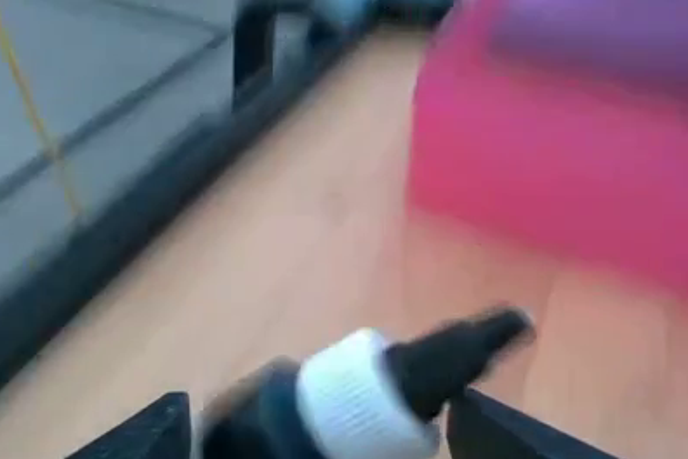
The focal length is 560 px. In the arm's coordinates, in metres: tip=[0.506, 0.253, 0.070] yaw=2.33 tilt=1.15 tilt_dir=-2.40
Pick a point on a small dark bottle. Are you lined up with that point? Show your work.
Small dark bottle: at (337, 426)
Going straight down, the gripper lands at: (315, 410)
Offset right in the image ≈ 0.002 m
Offset up in the image ≈ -0.013 m
Image right, in the arm's axes = (cos(yaw), sin(yaw)) = (cos(2.33), sin(2.33)) = (-0.688, 0.725)
Image up, in the arm's axes = (-sin(yaw), cos(yaw)) = (-0.725, -0.688)
Move = offset right × image right + offset up × image up = 0.002 × (-0.688, 0.725) + (-0.013) × (-0.725, -0.688) = (0.008, 0.010) m
Goal = tip + move = (0.506, 0.253) + (0.008, 0.010) = (0.514, 0.263) m
Distance to move = √(0.008² + 0.010²) = 0.013 m
Lined up (within 0.02 m)? 0.013 < 0.02, so yes
